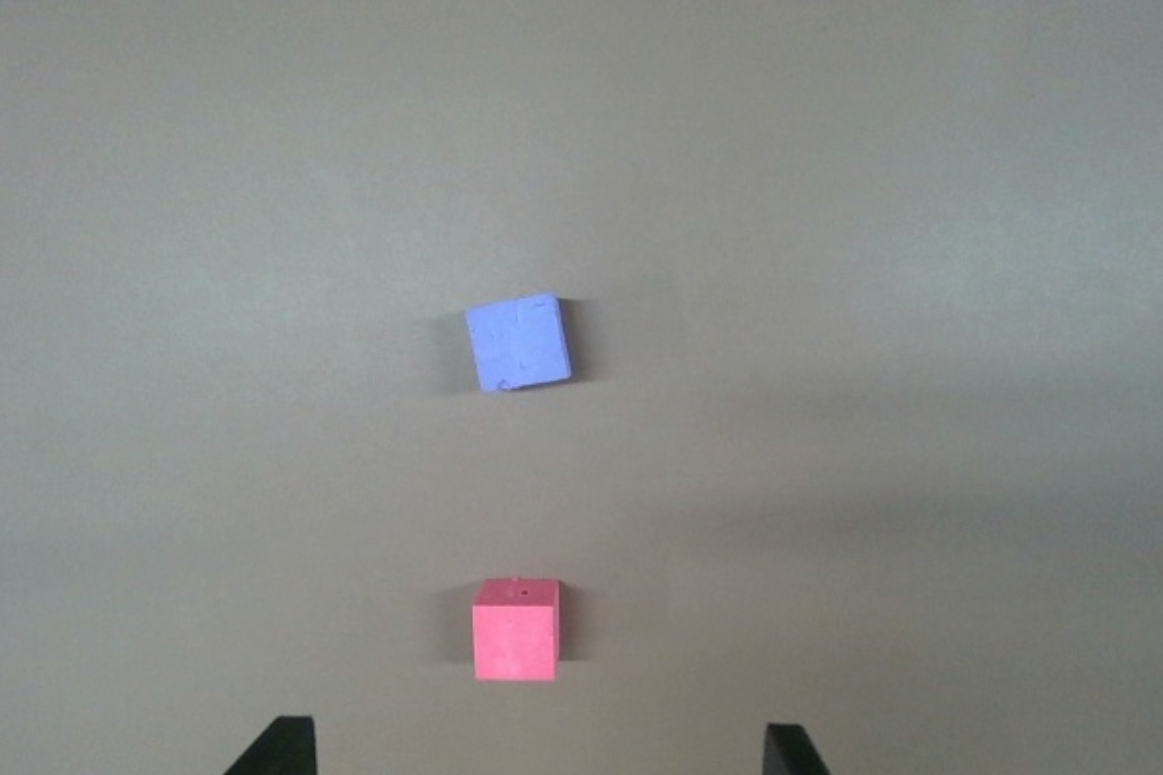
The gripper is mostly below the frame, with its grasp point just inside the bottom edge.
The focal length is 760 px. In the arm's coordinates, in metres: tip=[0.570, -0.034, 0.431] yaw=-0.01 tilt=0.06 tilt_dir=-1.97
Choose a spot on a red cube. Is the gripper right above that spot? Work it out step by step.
Red cube: pixel (518, 630)
Where the gripper would land: (589, 477)
Gap right in the picture ≈ -0.053 m
Gap up in the picture ≈ -0.107 m
Picture right, in the arm's axes = (cos(yaw), sin(yaw)) = (cos(-0.01), sin(-0.01)) = (1.000, -0.010)
Picture up, in the arm's axes = (-sin(yaw), cos(yaw)) = (0.010, 1.000)
Move = gap right × picture right + gap up × picture up = -0.053 × (1.000, -0.010) + (-0.107) × (0.010, 1.000) = (-0.054, -0.106) m
New position = tip + move = (0.570, -0.034) + (-0.054, -0.106) = (0.516, -0.140) m
Length of the move = √((-0.054)² + (-0.106)²) = 0.119 m
Lined up (within 0.02 m)? 0.119 ≥ 0.02, so no
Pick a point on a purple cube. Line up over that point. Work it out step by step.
Purple cube: pixel (522, 344)
Where the gripper would land: (589, 477)
Gap right in the picture ≈ -0.043 m
Gap up in the picture ≈ 0.102 m
Picture right, in the arm's axes = (cos(yaw), sin(yaw)) = (cos(-0.01), sin(-0.01)) = (1.000, -0.010)
Picture up, in the arm's axes = (-sin(yaw), cos(yaw)) = (0.010, 1.000)
Move = gap right × picture right + gap up × picture up = -0.043 × (1.000, -0.010) + 0.102 × (0.010, 1.000) = (-0.042, 0.102) m
New position = tip + move = (0.570, -0.034) + (-0.042, 0.102) = (0.528, 0.068) m
Length of the move = √((-0.042)² + 0.102²) = 0.110 m
Lined up already (within 0.02 m)? 0.110 ≥ 0.02, so no
